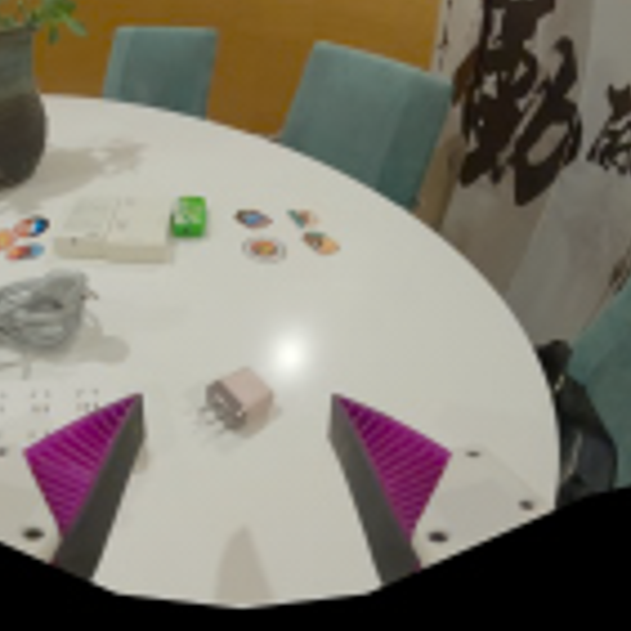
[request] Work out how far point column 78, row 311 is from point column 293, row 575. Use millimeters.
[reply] ~305mm
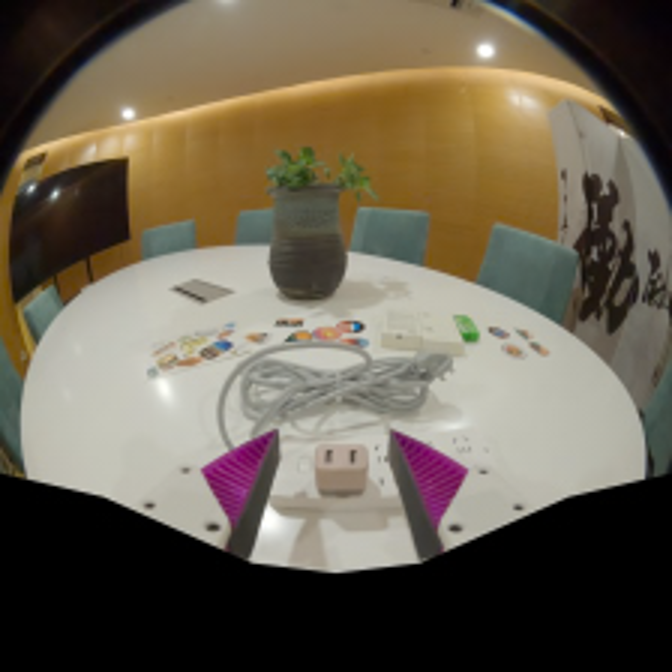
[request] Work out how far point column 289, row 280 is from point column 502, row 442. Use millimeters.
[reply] ~529mm
